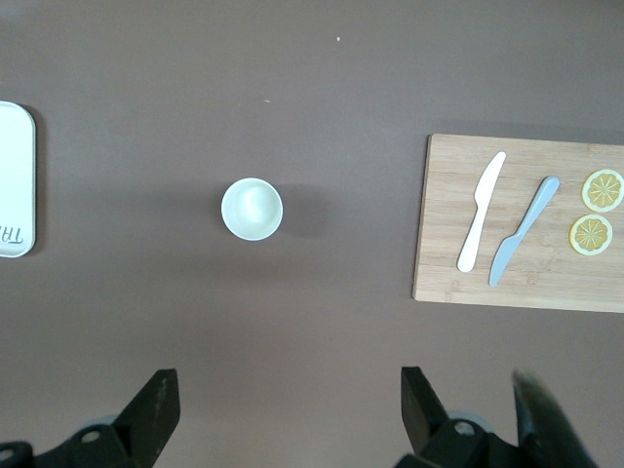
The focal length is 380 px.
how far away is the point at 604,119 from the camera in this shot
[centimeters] 51.9 cm.
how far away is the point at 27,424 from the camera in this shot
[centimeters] Its depth is about 59.8 cm.
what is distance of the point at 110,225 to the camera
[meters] Around 0.551 m.
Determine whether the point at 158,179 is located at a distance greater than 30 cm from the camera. yes
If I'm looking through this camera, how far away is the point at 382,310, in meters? Maybe 0.565 m.
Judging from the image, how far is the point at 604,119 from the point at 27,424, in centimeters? Roughly 98.1 cm in a straight line.
